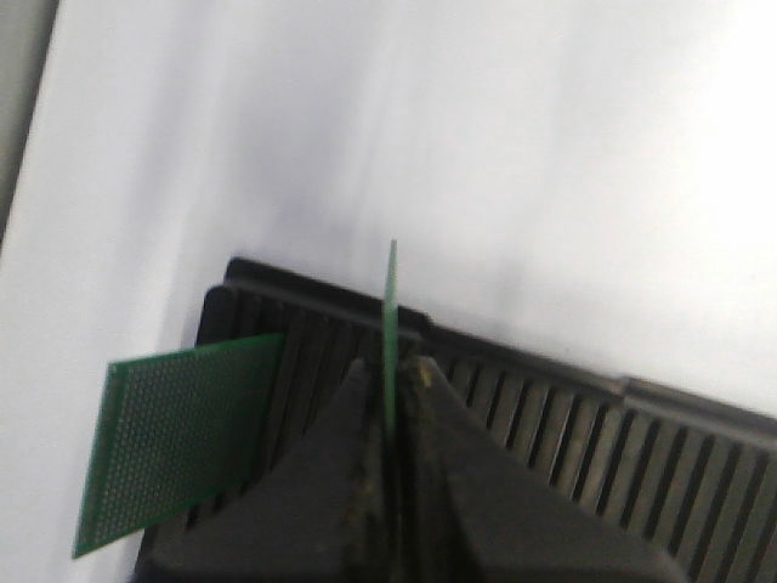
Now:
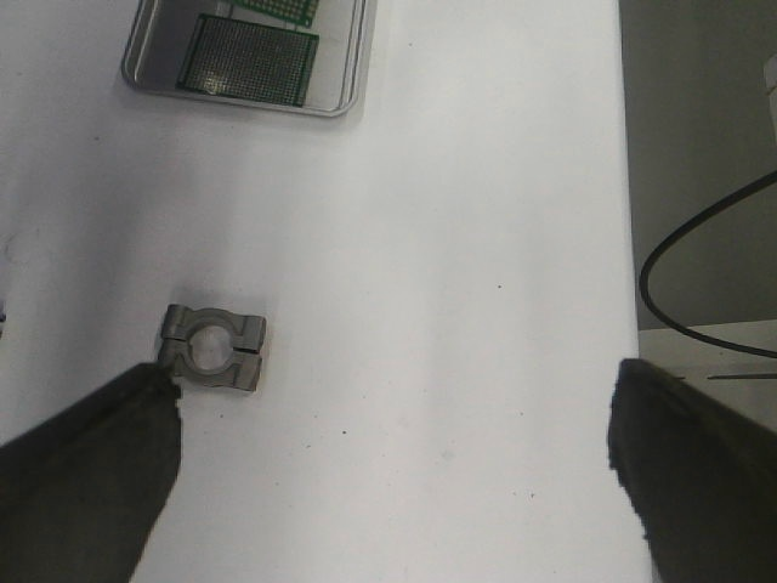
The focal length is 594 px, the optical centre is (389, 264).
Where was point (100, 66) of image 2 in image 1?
out of view
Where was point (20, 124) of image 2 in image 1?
out of view
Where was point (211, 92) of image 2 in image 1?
out of view
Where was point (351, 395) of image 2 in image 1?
out of view
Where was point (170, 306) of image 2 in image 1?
out of view
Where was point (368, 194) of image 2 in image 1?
out of view
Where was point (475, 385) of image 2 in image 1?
out of view
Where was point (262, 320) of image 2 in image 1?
out of view
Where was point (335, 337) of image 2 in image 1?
out of view
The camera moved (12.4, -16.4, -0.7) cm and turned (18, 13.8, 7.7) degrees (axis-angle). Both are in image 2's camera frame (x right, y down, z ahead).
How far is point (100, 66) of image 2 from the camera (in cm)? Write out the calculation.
Match in image 1: out of view, so can't triangulate
Depth by eye ≈ 37.5 cm
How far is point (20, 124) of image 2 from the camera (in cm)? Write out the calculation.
Match in image 1: out of view, so can't triangulate
Depth by eye ≈ 35.7 cm
